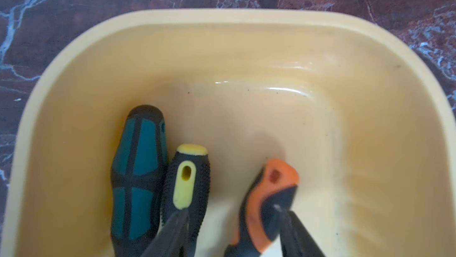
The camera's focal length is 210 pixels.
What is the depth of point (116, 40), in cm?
8.6
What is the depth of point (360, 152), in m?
0.12
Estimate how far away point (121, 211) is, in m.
0.11
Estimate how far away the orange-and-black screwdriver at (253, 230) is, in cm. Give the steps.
True size ≈ 2.1 cm
Edges: (237, 223), (274, 240)
Size in pixels = √((274 - 237)² + (240 - 223)²) = 41 px
Distance from the camera = focal length × true size / size in pixels = 210 × 2.1 / 41 = 10.8 cm
